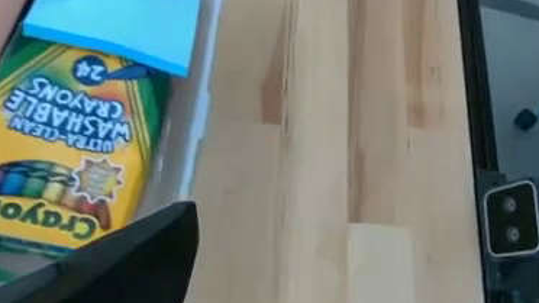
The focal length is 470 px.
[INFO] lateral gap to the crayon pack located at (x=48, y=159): Left by 14 centimetres.
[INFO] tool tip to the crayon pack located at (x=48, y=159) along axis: 10 centimetres.
